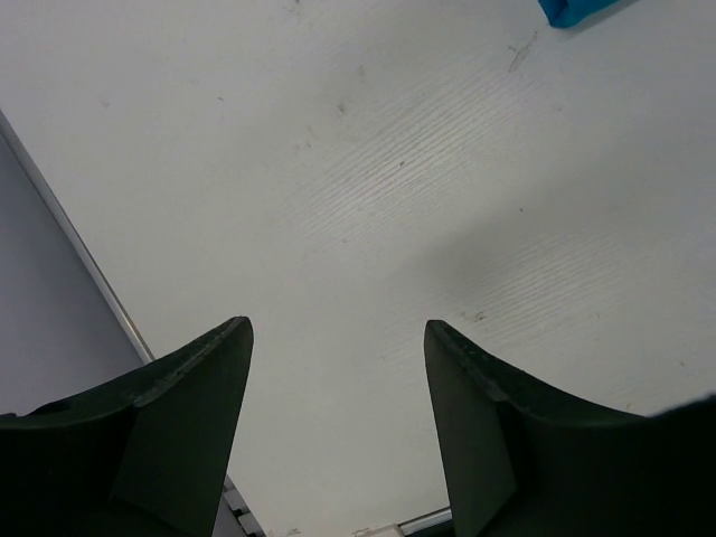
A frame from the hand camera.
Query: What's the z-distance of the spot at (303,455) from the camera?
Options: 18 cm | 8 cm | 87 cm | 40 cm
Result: 40 cm
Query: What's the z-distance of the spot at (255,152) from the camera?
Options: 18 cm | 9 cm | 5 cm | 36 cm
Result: 36 cm
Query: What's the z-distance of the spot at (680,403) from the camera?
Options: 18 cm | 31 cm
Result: 31 cm
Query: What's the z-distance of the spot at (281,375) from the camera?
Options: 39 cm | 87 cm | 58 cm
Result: 39 cm
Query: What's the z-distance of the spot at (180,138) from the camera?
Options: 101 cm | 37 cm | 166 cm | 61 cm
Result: 37 cm
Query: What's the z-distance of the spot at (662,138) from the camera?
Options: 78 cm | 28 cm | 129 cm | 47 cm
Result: 28 cm
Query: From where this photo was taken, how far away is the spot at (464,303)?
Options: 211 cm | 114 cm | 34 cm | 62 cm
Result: 34 cm
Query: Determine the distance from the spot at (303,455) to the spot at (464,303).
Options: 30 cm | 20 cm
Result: 20 cm
